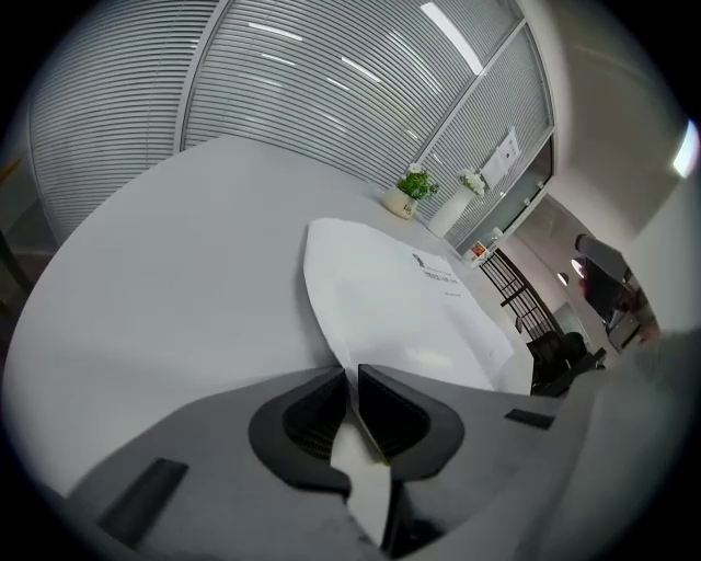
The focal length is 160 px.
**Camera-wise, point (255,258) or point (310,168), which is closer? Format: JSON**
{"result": "point (255,258)"}

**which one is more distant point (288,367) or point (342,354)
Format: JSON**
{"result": "point (342,354)"}

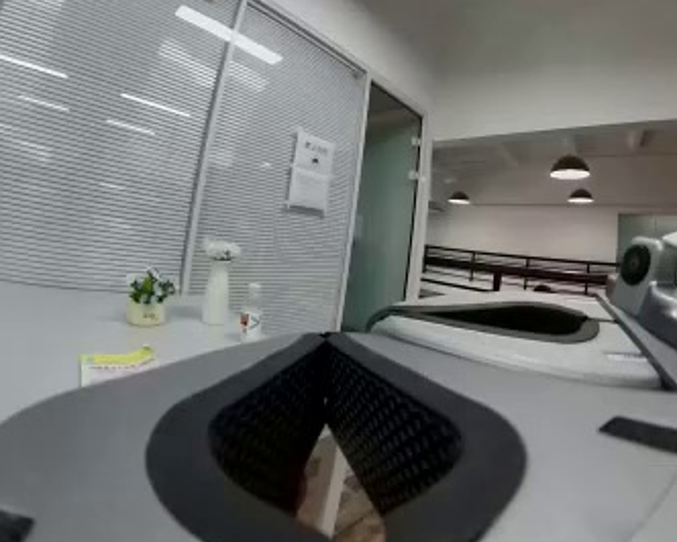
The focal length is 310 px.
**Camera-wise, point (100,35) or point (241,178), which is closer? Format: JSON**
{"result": "point (100,35)"}

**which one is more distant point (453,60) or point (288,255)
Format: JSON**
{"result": "point (453,60)"}

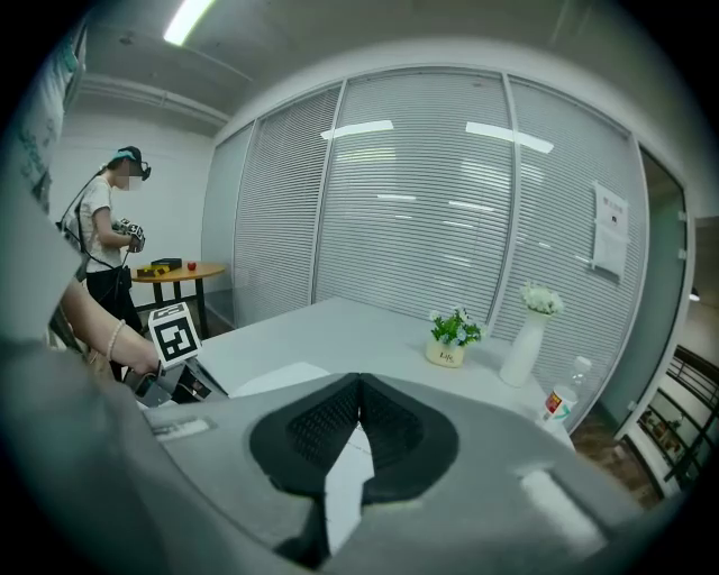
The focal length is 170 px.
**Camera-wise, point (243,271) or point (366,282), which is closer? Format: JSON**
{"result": "point (366,282)"}

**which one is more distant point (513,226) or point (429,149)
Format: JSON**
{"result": "point (429,149)"}

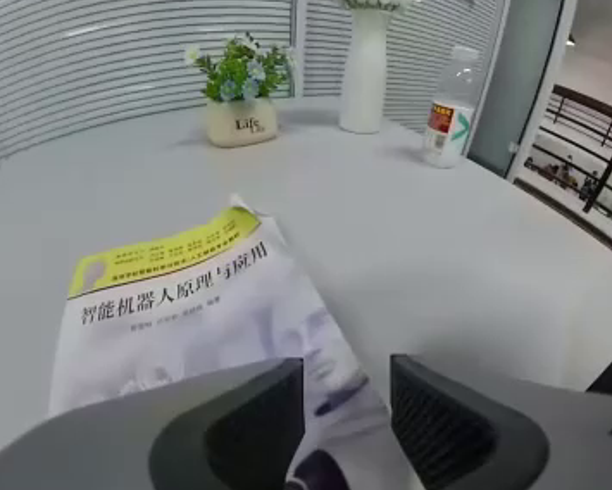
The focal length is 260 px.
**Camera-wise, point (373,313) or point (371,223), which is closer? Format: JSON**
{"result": "point (373,313)"}

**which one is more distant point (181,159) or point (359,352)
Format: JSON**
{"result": "point (181,159)"}

